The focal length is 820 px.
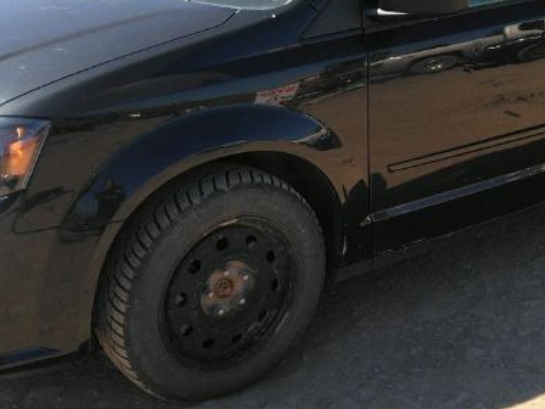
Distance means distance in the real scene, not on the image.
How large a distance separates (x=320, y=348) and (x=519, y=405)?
2.48ft

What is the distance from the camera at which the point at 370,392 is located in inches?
112

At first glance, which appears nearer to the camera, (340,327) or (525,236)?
(340,327)

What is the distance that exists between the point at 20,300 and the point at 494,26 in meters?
1.87

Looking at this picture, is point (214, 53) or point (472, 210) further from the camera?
point (472, 210)

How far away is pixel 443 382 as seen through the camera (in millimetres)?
2886

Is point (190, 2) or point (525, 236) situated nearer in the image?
point (190, 2)

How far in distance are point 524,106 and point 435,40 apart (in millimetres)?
558

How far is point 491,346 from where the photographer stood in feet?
10.1

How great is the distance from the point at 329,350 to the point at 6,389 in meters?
1.12

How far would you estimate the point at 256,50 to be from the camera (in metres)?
2.53

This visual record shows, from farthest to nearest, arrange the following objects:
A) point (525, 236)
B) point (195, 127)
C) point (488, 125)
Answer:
point (525, 236)
point (488, 125)
point (195, 127)

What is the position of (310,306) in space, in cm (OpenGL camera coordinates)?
(14, -35, -289)

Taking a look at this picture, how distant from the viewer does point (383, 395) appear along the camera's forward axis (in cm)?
283

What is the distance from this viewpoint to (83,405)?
2816 millimetres

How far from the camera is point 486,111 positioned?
9.98 ft

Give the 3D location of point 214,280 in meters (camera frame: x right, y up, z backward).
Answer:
(-0.18, -0.24, -2.65)

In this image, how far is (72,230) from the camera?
2.34m

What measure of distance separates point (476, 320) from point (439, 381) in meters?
0.46

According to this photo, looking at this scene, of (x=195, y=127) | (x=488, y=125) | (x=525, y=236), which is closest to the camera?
(x=195, y=127)

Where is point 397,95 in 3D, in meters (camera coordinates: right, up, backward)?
(0.43, 0.38, -2.80)

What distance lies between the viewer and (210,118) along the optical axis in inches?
96.8

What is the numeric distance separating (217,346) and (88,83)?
959 mm
